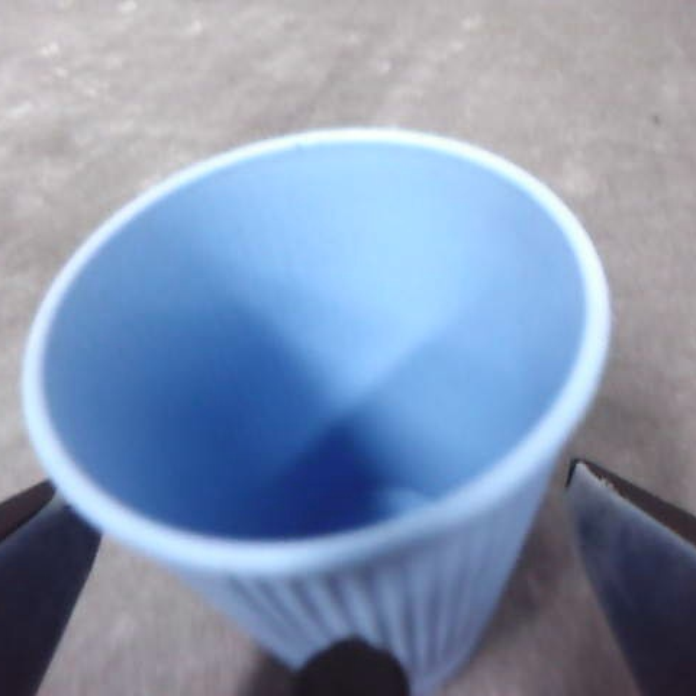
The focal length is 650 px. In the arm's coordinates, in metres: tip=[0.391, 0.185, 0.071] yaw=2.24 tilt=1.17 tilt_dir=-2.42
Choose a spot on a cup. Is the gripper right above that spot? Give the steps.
Cup: at (318, 393)
Going straight down, the gripper lands at: (361, 593)
Offset right in the image ~ -0.007 m
Offset up in the image ~ 0.027 m
Image right, in the arm's axes = (cos(yaw), sin(yaw)) = (cos(2.24), sin(2.24)) = (-0.620, 0.784)
Image up, in the arm's axes = (-sin(yaw), cos(yaw)) = (-0.784, -0.620)
Move = offset right * image right + offset up * image up = -0.007 * (-0.620, 0.784) + 0.027 * (-0.784, -0.620) = (-0.017, -0.022) m
Goal = tip + move = (0.391, 0.185) + (-0.017, -0.022) = (0.374, 0.163) m
Distance to move = sqrt((-0.017)**2 + (-0.022)**2) = 0.028 m
Lined up (within 0.02 m)? 0.028 >= 0.02, so no
